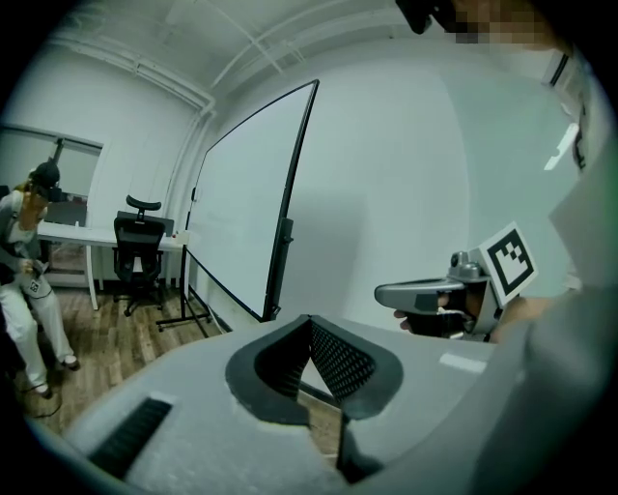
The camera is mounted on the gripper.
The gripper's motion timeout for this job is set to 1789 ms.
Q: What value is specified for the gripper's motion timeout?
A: 1789 ms.
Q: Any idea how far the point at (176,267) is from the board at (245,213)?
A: Approx. 218 cm.
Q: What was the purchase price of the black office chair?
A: The photo cannot show that.
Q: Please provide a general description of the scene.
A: The wide-angle view shows a bright room with pale walls, a wood-look floor and a large whiteboard on a stand. A person in light clothing and a dark cap stands at the left, near a desk and a black office chair. Gripper jaws are in the foreground, and a hand at the right holds a grey device bearing a black-and-white square marker.
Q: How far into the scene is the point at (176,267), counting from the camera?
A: Approx. 173 cm.
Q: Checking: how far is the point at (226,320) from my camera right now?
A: Approx. 127 cm.
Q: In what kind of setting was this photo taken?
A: An indoor office-like room.
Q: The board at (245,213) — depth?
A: Approx. 51 cm.
